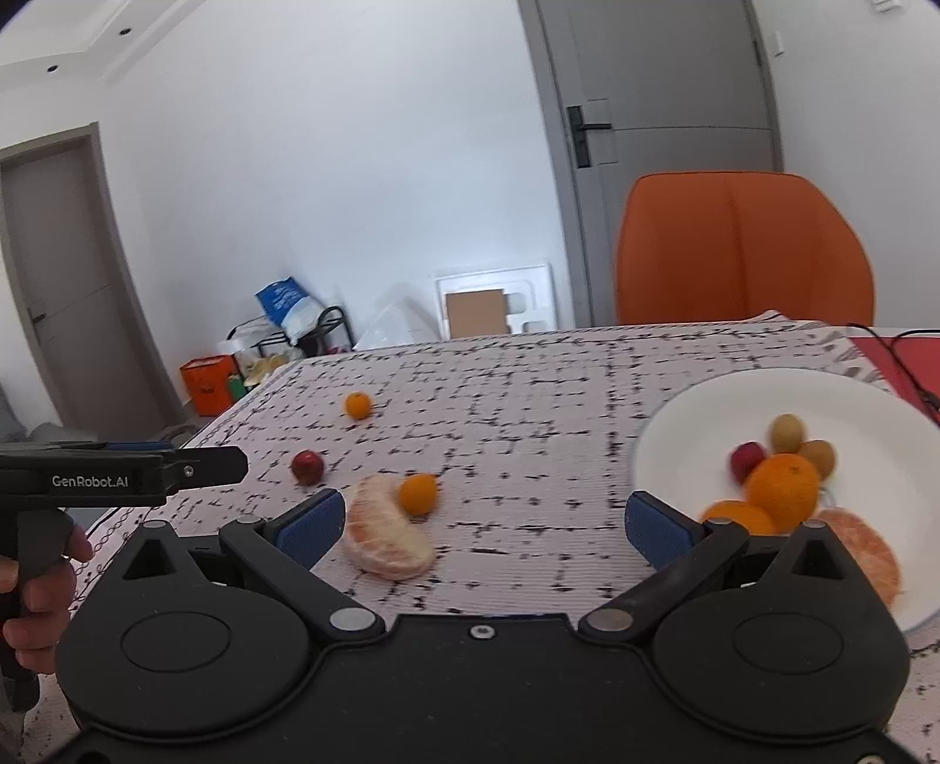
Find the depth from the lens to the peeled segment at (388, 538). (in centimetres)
About 22.5cm
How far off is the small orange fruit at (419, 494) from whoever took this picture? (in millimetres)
About 255mm
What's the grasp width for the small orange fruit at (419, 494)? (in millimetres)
About 24mm
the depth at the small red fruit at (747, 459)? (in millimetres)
About 206mm
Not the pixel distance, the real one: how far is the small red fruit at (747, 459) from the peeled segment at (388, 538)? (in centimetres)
About 20.1cm
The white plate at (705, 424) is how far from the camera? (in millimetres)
About 242mm
